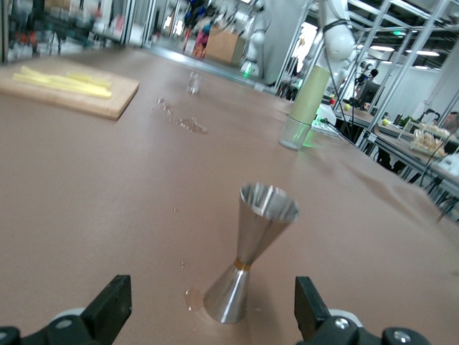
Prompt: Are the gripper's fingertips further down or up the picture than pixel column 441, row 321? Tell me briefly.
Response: In the picture, the gripper's fingertips appear further up.

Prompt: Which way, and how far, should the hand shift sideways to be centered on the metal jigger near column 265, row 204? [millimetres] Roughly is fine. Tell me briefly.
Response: Looks like 36 millimetres to the right.

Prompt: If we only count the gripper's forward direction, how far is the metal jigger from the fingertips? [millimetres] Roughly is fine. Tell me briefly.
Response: Roughly 55 millimetres ahead of the tips.

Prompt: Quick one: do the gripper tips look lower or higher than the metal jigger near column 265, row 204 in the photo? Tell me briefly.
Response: The gripper tips are lower in the photo.

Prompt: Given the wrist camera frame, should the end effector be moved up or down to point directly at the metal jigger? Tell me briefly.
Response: Up.

